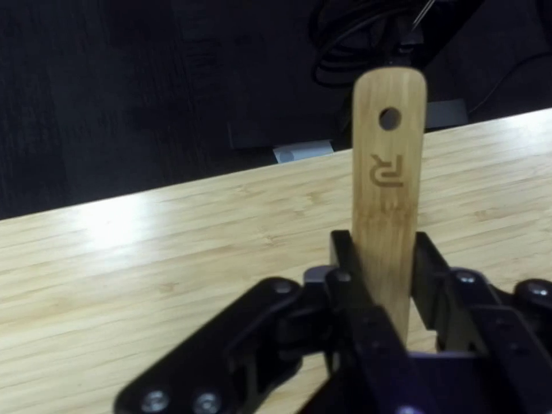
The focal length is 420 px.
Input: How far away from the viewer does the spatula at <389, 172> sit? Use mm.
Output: 143 mm
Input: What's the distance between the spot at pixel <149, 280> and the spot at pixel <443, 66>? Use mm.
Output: 1262 mm
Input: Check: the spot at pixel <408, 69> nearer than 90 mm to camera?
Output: No
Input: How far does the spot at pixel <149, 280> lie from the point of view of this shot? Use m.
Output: 0.247 m
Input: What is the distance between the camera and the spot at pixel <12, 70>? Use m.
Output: 1.065 m
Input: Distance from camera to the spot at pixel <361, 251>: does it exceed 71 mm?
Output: Yes
